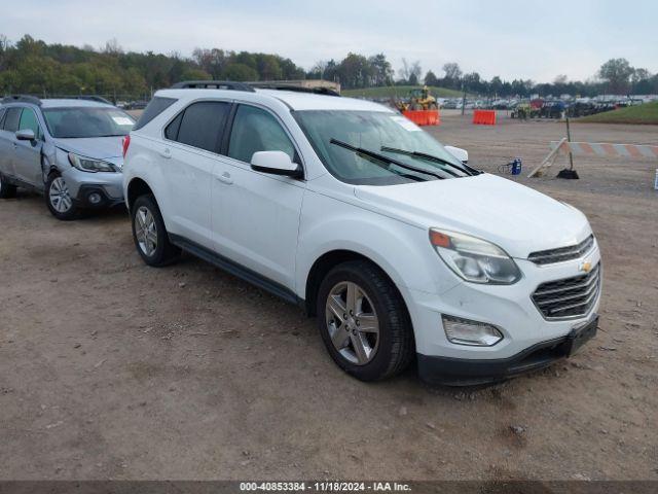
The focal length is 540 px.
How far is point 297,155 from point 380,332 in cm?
141

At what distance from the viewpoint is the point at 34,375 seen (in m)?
3.59

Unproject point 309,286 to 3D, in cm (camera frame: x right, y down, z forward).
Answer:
(-13, 28, 376)

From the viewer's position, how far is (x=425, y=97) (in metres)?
42.3

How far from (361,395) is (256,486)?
97cm

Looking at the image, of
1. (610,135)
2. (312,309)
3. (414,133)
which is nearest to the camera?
(312,309)

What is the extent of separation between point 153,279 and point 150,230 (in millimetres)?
526

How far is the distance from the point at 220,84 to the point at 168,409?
10.0ft

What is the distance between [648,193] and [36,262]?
34.3ft

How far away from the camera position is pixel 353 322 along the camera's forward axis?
135 inches

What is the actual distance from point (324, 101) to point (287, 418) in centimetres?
259

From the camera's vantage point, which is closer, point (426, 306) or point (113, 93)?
point (426, 306)

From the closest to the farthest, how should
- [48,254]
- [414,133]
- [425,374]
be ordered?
[425,374]
[414,133]
[48,254]

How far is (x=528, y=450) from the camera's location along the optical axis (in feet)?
9.61

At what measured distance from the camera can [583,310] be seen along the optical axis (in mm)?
3264

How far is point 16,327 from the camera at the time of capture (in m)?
4.31

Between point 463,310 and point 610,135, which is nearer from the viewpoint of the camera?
point 463,310

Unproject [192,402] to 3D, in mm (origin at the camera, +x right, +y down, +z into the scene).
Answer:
(-836, 955, 3299)

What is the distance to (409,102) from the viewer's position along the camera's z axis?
4647 cm

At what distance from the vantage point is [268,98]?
4199 millimetres

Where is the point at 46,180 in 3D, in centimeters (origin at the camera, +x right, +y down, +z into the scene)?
(-407, -96, 775)

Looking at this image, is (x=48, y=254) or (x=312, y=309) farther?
(x=48, y=254)

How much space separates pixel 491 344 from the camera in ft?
9.74
